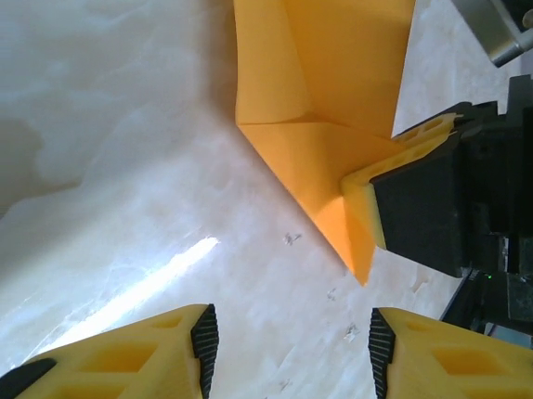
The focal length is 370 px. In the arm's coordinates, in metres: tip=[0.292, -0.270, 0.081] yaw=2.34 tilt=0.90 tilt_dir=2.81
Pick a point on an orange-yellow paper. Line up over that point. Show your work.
Orange-yellow paper: at (322, 29)
Where the gripper would land: (161, 269)
Error right in the image ~ 0.065 m
Error up in the image ~ 0.100 m
Image right, in the arm's axes = (cos(yaw), sin(yaw)) = (cos(2.34), sin(2.34)) = (-0.696, 0.718)
Image up, in the arm's axes = (-sin(yaw), cos(yaw)) = (-0.718, -0.696)
Move = error right * image right + error up * image up = 0.065 * (-0.696, 0.718) + 0.100 * (-0.718, -0.696) = (-0.117, -0.023) m
New position = tip + move = (0.292, -0.270) + (-0.117, -0.023) = (0.175, -0.293) m
Distance to move = sqrt((-0.117)**2 + (-0.023)**2) = 0.119 m
Lined up before moving (within 0.02 m)? 0.119 >= 0.02, so no
